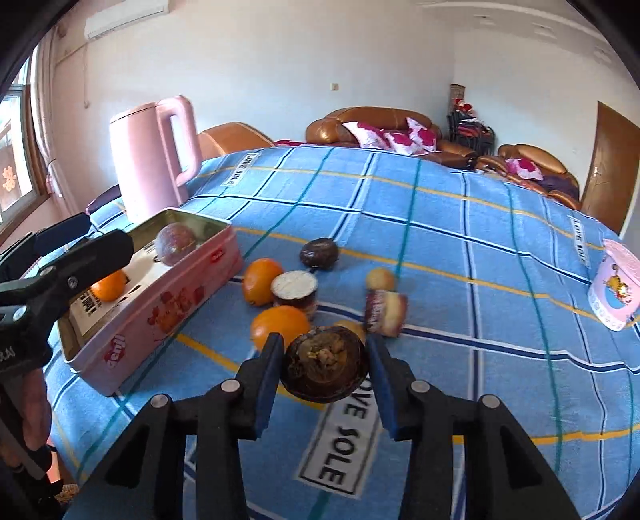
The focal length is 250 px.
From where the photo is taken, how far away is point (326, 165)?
377 mm

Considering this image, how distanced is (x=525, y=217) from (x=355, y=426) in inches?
14.03

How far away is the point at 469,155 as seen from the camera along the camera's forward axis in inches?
99.06

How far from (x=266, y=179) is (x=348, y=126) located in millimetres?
2165

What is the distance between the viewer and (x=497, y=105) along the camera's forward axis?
7.887ft

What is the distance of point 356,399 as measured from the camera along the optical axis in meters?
0.138

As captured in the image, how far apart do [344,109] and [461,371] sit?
2.835 meters

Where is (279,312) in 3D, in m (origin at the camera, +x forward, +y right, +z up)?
(0.156, -0.028, -0.024)

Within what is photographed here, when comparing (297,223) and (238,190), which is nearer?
(297,223)

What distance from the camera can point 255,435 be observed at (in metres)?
0.063

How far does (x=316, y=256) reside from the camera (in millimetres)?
224

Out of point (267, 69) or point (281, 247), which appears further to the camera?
point (267, 69)

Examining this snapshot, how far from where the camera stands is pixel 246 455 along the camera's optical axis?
0.354 feet

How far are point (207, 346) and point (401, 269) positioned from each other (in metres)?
0.188

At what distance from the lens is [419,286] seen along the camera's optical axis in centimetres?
21.3

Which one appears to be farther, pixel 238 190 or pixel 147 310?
pixel 238 190

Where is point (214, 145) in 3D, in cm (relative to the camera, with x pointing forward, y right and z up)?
(102.8, -55.0, 66.0)
